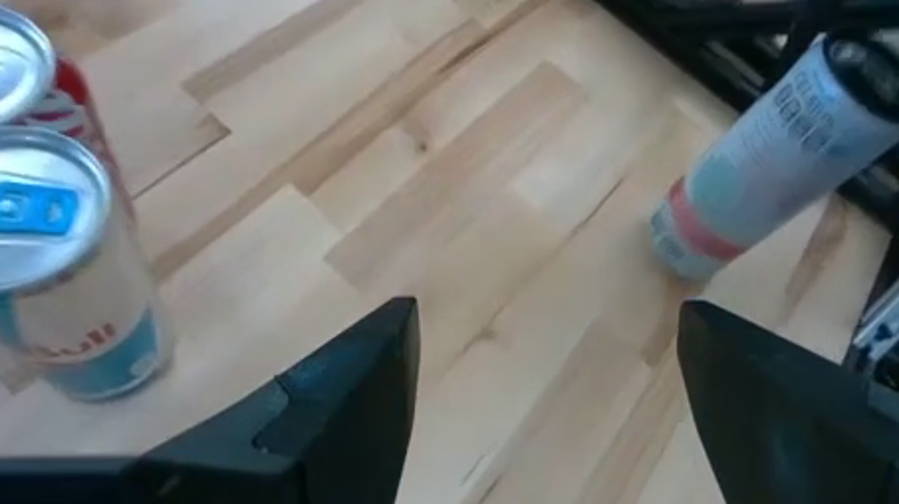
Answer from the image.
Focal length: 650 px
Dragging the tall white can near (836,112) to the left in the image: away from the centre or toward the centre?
Toward the centre.

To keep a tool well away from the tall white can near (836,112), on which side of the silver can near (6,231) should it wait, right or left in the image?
Left.

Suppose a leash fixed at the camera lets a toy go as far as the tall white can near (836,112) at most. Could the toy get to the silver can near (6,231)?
Yes.

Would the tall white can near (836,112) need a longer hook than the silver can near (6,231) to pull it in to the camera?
Yes.

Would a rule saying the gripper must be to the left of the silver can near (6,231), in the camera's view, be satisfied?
No.

